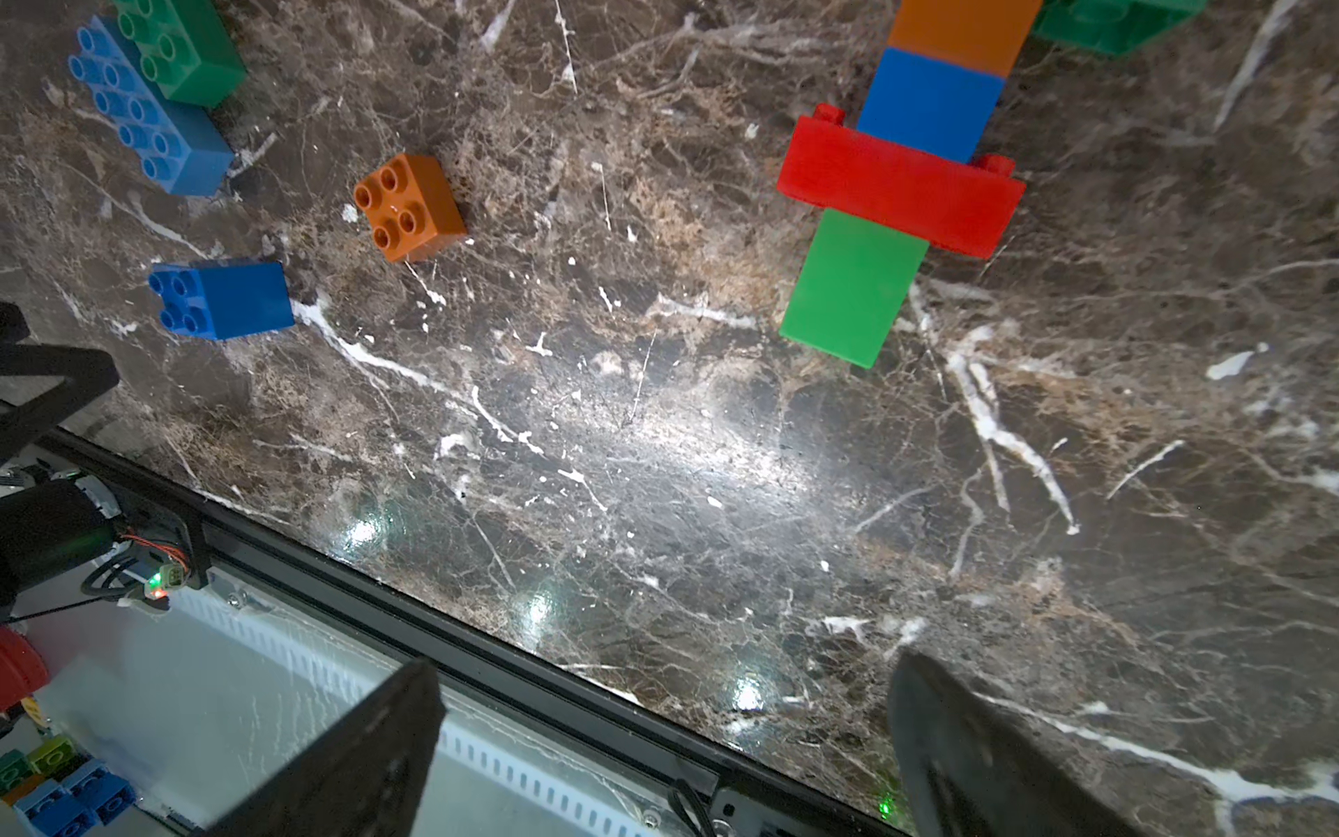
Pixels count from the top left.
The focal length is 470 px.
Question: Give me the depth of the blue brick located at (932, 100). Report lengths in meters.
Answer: 0.127 meters.

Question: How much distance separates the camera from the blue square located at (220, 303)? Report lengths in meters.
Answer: 0.228 meters.

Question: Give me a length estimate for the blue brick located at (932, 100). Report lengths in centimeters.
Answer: 3.1 centimeters.

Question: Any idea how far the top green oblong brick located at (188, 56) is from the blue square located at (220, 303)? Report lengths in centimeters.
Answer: 9.8 centimeters.

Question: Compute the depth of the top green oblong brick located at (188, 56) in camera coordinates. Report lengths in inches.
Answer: 8.0 inches.

